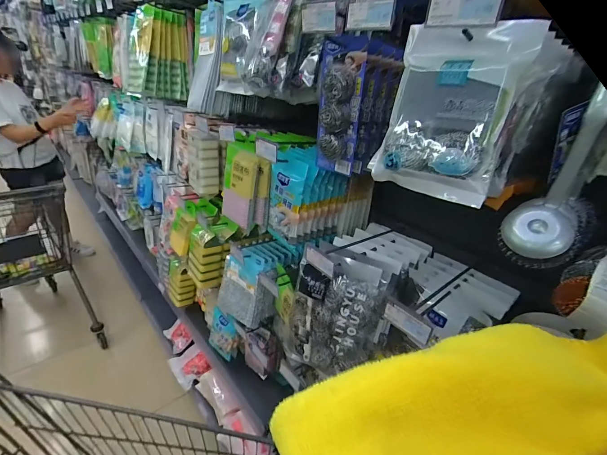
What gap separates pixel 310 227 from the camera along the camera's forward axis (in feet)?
2.476

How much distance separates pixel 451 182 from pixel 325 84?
314mm

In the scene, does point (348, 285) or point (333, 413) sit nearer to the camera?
point (333, 413)

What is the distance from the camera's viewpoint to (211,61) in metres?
0.793

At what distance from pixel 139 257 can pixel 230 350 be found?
3.482 feet

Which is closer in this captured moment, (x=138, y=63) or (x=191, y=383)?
(x=138, y=63)

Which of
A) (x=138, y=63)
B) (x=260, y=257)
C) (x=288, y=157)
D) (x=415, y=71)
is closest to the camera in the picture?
(x=415, y=71)

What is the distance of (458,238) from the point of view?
28.77 inches

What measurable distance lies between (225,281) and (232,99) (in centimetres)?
53.4

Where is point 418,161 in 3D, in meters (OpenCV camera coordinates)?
(0.144, -0.082, 0.385)

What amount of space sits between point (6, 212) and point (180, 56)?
1.004m

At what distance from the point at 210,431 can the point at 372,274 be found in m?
0.525

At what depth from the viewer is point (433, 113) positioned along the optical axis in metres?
0.365

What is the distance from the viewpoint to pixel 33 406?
2.205ft

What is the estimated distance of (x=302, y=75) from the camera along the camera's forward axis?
0.583 metres

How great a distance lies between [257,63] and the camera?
21.24 inches

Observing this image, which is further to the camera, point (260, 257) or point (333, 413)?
point (260, 257)

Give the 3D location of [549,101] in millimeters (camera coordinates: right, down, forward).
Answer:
(330, -169, 413)

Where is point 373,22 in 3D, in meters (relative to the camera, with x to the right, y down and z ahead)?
(0.092, -0.269, 0.403)

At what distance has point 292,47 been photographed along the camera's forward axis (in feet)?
1.808

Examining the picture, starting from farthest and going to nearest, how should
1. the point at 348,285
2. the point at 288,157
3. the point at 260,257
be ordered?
the point at 260,257
the point at 288,157
the point at 348,285

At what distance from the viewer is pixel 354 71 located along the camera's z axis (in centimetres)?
52.6

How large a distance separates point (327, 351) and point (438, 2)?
2.137 feet
